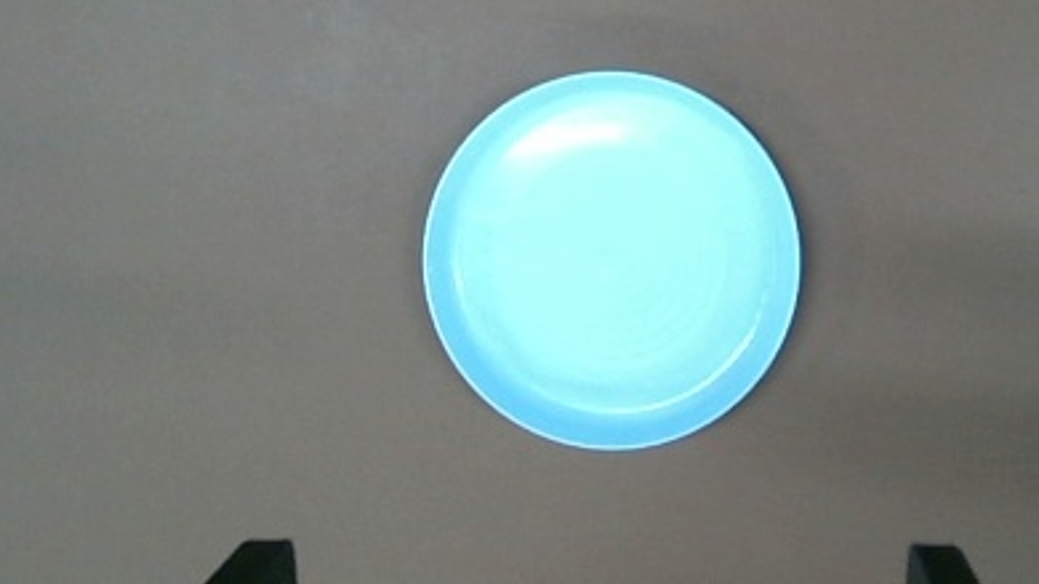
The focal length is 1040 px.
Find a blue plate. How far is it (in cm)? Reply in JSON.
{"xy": [614, 260], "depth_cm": 52.0}
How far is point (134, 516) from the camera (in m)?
0.547
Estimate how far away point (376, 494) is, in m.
0.538
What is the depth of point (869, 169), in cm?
51.4
